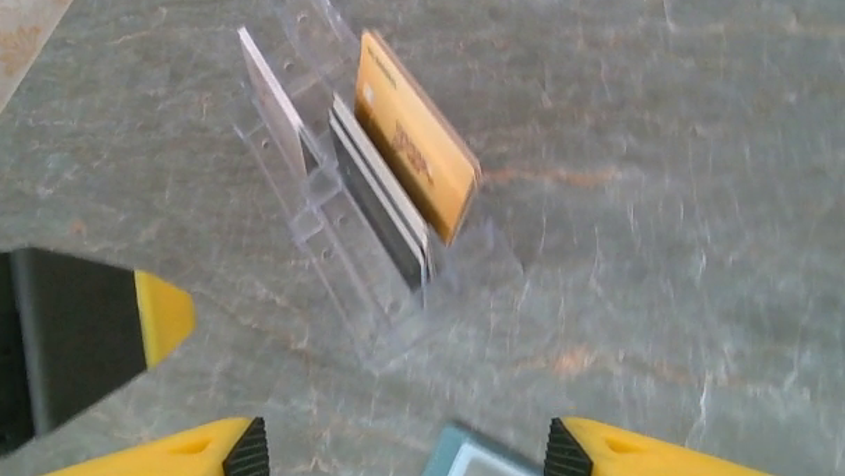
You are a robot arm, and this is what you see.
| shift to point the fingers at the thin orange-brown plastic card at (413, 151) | Right 3 mm, then up 4 mm |
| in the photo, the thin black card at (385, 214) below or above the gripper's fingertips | Above |
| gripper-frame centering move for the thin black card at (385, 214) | Left 9 mm, then down 23 mm |
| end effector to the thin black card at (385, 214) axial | 149 mm |
